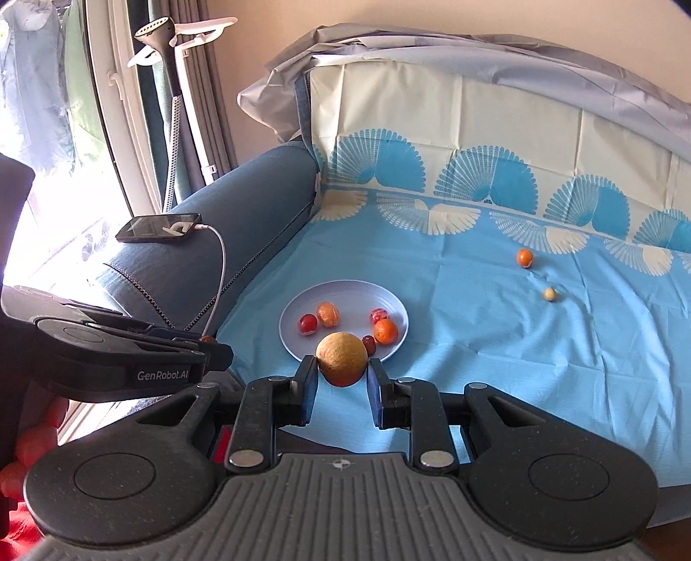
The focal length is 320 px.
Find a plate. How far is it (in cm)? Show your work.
Location: (356, 298)
Endpoints: (279, 319), (408, 321)
Span in the image = sqrt((408 - 279)^2 + (321 - 319)^2) = 129 px
Real span: about 20.1 cm
Distance = focal length * real span / span in the image = 320 * 20.1 / 129 = 49.9 cm
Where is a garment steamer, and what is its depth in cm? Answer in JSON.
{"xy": [162, 38], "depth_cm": 57.3}
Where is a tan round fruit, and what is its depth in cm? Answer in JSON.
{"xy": [341, 353], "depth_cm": 13.2}
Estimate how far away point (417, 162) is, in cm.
76.3
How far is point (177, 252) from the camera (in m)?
0.47
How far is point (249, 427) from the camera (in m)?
0.07
